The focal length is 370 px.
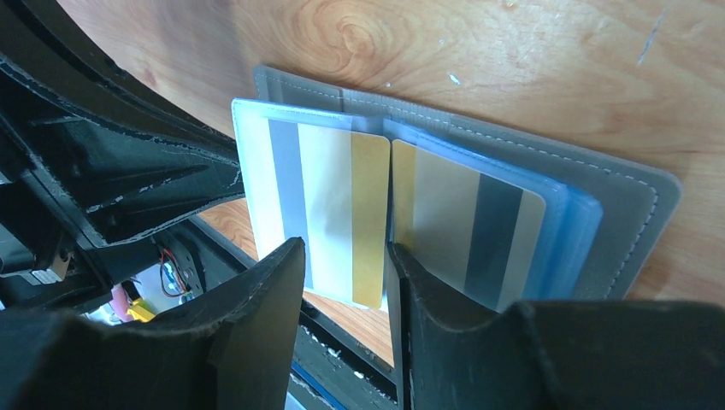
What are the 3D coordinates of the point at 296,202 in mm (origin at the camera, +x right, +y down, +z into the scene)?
(-26, 0, 155)

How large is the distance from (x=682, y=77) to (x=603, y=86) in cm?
1.4

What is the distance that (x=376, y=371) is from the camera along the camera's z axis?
0.234 meters

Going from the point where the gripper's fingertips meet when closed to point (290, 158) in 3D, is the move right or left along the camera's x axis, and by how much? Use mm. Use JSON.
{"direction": "left", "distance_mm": 21}

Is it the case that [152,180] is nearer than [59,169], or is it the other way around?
[59,169]

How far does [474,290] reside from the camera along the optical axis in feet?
0.406

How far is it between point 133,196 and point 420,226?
4.97 inches

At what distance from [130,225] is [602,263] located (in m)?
0.181

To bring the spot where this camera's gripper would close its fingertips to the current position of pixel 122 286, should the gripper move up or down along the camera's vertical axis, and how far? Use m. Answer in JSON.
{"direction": "down", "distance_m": 0.164}

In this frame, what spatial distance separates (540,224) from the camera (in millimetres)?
97

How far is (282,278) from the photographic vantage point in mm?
108

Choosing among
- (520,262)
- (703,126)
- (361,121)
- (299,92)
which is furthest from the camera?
(299,92)

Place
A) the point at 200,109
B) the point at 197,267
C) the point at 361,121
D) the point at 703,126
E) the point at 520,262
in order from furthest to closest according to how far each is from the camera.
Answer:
the point at 197,267
the point at 200,109
the point at 361,121
the point at 520,262
the point at 703,126

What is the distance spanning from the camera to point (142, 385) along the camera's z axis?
0.046 m

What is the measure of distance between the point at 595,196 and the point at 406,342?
59 millimetres

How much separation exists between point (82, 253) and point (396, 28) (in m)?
0.383

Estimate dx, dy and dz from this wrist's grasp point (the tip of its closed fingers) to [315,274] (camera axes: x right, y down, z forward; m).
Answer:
(-0.014, 0.016, 0.023)

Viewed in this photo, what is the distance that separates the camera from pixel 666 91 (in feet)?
0.255

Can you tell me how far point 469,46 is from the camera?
10.1 centimetres

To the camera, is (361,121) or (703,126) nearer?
(703,126)

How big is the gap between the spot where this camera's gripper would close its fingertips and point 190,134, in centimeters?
8.0

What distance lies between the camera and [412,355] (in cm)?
7.3

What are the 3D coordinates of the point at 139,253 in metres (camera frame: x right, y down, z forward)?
(-0.232, 0.053, 0.386)

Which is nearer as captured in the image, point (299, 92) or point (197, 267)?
point (299, 92)

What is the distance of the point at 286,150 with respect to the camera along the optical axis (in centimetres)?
14.3

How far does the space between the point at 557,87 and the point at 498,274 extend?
0.057 meters

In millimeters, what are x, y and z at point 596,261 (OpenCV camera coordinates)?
(62, 15, 96)
